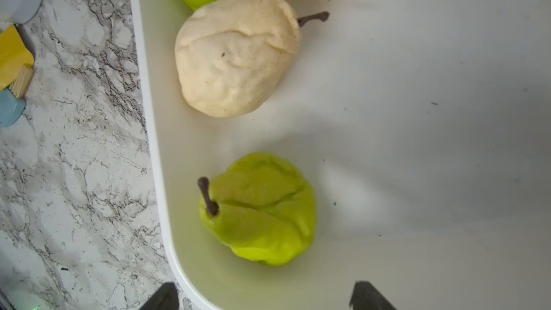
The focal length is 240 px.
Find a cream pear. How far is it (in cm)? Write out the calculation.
Position in the image: (236, 56)
Opposite edges: (193, 12), (283, 76)
Apparent size = sqrt((283 - 193)^2 + (76 - 12)^2) = 110 px
Physical size: about 6.7 cm
Distance = focal length * physical size / apparent size = 240 * 6.7 / 110 = 14.6 cm
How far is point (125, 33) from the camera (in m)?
0.25
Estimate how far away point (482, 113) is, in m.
0.15
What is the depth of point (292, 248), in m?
0.14
